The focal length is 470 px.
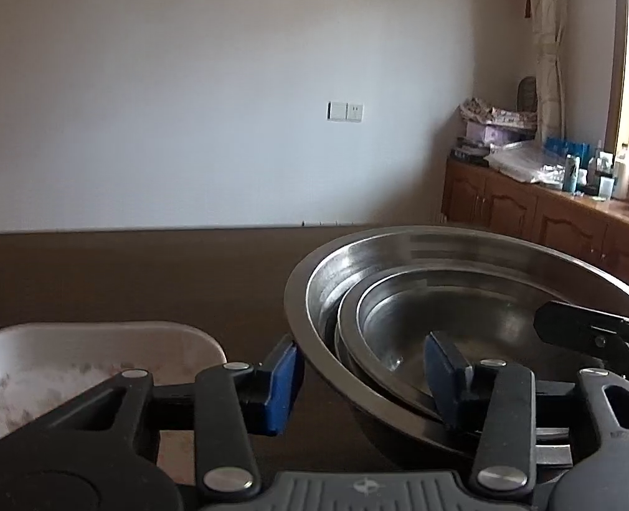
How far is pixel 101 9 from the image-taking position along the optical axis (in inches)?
66.99

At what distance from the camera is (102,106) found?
185.1 cm

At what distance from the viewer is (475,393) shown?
0.100 metres

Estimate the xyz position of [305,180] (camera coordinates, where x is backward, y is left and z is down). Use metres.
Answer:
(-2.153, 0.044, -0.347)

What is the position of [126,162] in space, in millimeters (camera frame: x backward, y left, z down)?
(-1956, 851, -404)

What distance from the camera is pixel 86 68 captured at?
5.830 feet

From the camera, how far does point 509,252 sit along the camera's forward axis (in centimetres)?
22.0

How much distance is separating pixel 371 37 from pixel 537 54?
2.565 feet

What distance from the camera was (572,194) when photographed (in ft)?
4.991

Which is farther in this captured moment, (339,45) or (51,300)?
(339,45)

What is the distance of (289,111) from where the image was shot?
6.673 feet

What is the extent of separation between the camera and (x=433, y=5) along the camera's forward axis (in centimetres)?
197.8

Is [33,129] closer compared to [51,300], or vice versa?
[51,300]

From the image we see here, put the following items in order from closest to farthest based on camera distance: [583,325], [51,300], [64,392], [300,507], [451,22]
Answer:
[300,507], [583,325], [64,392], [51,300], [451,22]

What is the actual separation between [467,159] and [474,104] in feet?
0.932

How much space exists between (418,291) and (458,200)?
2.078 meters

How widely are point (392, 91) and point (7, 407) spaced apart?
7.021ft

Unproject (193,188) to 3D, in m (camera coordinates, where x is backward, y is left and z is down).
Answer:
(-2.060, 0.552, -0.298)

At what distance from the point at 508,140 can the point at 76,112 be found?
1976 mm

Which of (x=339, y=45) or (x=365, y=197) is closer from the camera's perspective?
(x=339, y=45)

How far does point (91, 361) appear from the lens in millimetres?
239

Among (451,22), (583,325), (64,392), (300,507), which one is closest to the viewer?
(300,507)

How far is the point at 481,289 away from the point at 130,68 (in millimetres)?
2018
